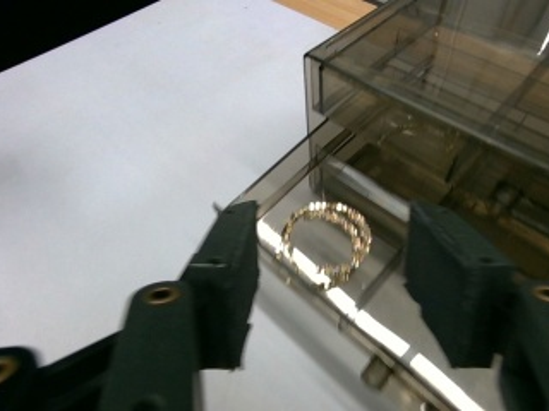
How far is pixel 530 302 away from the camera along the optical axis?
0.201 feet

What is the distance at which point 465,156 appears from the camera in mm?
140

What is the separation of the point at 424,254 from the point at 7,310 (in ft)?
0.811

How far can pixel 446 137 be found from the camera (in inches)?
5.57

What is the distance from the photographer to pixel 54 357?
211mm

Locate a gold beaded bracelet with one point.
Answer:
(328, 238)

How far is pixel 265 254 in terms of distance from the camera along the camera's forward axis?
0.168 m

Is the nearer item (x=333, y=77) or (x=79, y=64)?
(x=333, y=77)

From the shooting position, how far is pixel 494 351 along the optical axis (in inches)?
2.83

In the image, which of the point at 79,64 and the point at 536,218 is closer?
the point at 536,218

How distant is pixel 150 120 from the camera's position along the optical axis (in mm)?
322

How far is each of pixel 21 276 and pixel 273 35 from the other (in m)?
0.303

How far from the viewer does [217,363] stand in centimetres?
7.5

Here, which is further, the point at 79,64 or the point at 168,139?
the point at 79,64

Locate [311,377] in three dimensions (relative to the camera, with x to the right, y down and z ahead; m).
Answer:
(0.019, 0.087, 0.187)

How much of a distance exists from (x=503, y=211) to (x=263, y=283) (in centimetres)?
13.5

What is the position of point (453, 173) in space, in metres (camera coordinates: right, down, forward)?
(0.074, -0.013, 0.149)

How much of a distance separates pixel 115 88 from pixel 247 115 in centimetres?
13.8
